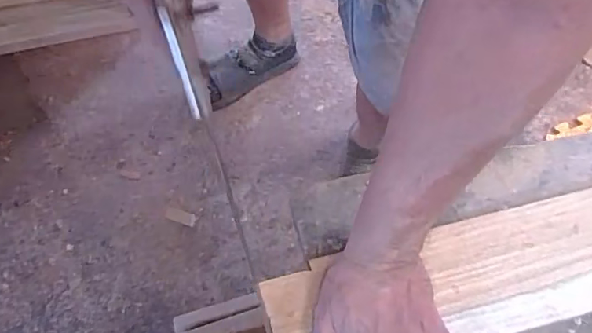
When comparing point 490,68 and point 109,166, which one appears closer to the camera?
point 490,68

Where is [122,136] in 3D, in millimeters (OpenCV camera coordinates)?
(-357, -61, 1029)

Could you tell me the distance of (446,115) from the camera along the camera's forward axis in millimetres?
268

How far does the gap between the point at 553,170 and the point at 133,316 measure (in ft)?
2.276

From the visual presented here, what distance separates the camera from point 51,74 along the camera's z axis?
1105 millimetres

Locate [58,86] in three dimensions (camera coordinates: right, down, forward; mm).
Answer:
(-512, -170, 1087)

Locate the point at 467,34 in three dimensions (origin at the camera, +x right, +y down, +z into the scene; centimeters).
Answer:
(8.4, -6.5, 24.1)

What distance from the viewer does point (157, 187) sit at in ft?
3.196

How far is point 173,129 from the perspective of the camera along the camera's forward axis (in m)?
1.029

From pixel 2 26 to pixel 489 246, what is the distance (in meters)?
1.186

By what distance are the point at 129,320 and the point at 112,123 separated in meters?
0.424

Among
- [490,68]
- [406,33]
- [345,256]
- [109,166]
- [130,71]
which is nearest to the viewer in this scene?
[490,68]

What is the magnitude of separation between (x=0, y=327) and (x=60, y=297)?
0.102 meters

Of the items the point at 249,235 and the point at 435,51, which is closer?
the point at 435,51

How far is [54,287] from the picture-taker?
0.873m

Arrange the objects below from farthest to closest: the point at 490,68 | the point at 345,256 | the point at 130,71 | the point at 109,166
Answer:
the point at 130,71 > the point at 109,166 > the point at 345,256 > the point at 490,68

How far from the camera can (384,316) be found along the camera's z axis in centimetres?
38.5

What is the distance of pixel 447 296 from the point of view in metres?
0.427

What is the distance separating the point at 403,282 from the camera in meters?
0.401

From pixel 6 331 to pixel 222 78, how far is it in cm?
61.8

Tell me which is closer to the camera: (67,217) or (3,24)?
(67,217)

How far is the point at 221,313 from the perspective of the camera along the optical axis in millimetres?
703

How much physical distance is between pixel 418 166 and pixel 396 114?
0.038m
